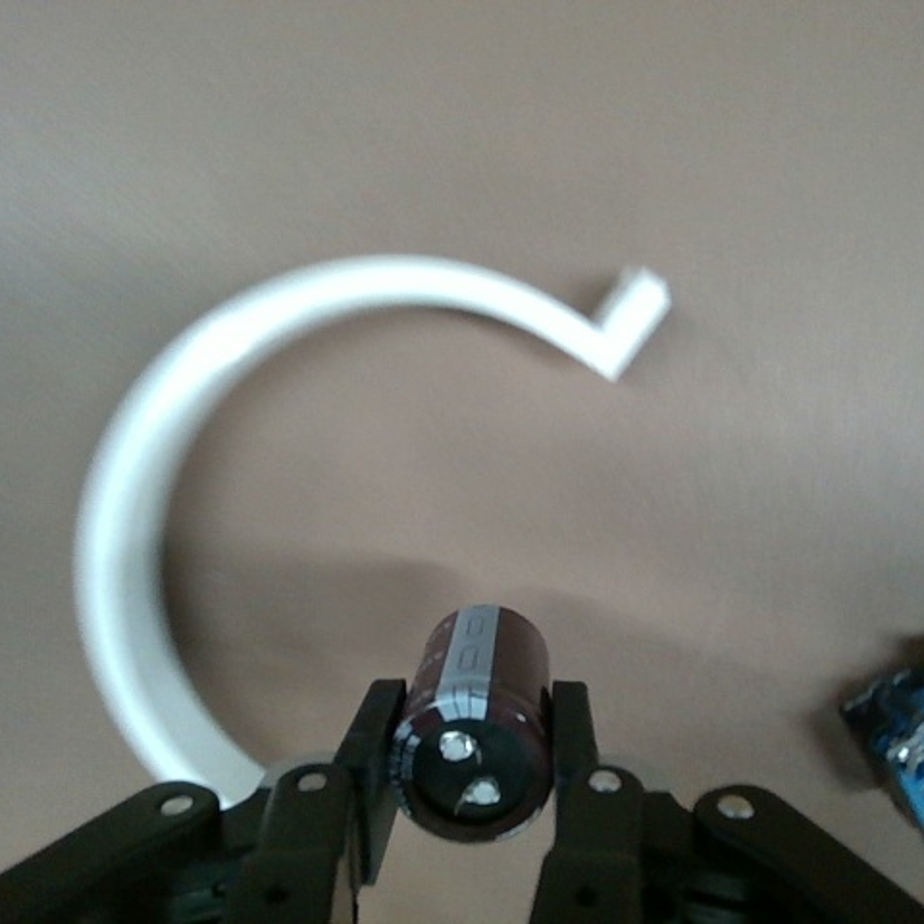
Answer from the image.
More than 1 cm wide: is that true of the capacitor seen at x=472, y=745? (Y/N)

Y

Can you tell me whether the capacitor seen at x=472, y=745 or the white curved strip seen at x=178, y=740 is closer to the camera?

That's the capacitor.

How long is the capacitor seen at x=472, y=745, as best you can tell?

close to 4.7 cm

what is distance between the capacitor seen at x=472, y=745 and the white curved strip seen at x=178, y=740

approx 10.3 cm

